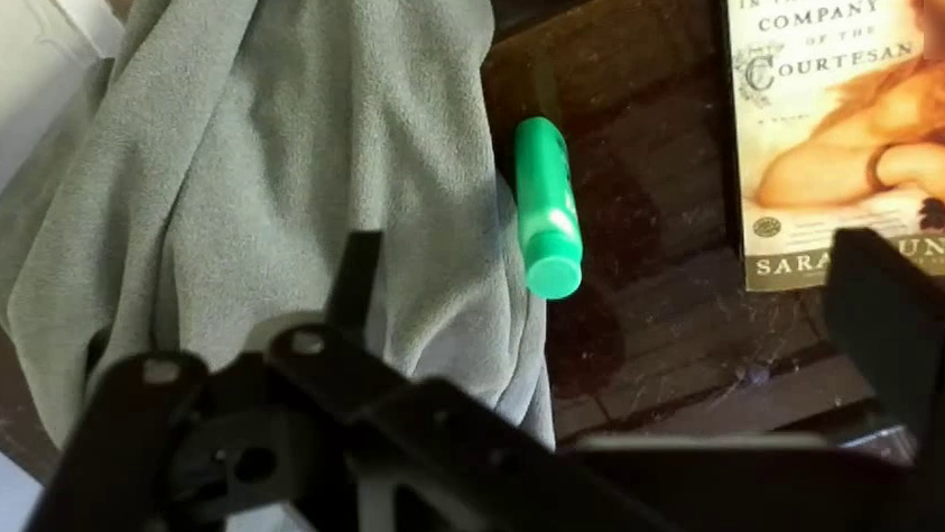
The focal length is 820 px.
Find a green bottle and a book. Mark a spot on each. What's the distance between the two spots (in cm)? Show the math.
Green bottle: at (546, 195), depth ≈ 34.2 cm
Book: at (888, 72), depth ≈ 34.9 cm
Gap in the image plane ≈ 15.5 cm
Depth gap = 34.9 − 34.2 = 0.7 cm
Straight-line distance = √(gap in the image plane² + depth gap²) = √(15.5² + 0.7²) = 15.5 cm
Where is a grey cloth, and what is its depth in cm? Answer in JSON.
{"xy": [340, 84], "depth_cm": 37.7}
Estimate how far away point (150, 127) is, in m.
0.364
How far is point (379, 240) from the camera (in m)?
0.152
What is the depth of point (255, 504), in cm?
11.5
